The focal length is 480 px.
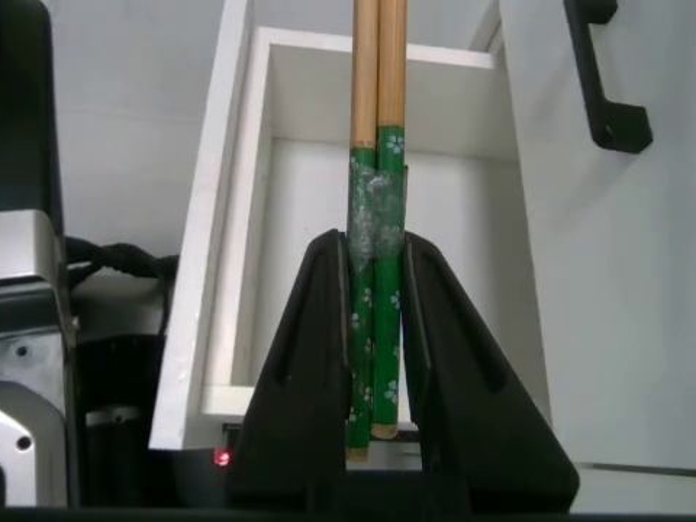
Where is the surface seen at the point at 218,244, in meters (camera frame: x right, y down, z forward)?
(-0.089, -0.012, 0.323)

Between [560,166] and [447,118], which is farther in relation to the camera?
[447,118]

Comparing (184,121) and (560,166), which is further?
(184,121)

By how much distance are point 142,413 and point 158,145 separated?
55.8 cm

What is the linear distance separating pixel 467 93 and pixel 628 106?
26.6 cm

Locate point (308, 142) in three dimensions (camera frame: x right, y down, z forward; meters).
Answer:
(-0.045, -0.135, 0.534)

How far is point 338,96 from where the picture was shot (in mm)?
464

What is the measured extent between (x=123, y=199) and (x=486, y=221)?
68.6cm

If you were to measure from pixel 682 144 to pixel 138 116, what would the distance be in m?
0.984

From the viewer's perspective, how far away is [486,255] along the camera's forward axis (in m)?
0.514

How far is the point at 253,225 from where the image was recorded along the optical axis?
37.9cm

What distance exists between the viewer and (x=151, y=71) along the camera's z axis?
99.0cm

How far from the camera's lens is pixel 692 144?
0.175 meters

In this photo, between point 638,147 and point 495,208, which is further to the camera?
point 495,208

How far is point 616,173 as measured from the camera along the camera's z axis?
8.60 inches

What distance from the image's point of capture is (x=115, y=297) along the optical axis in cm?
59.5

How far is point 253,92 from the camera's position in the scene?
1.262 feet
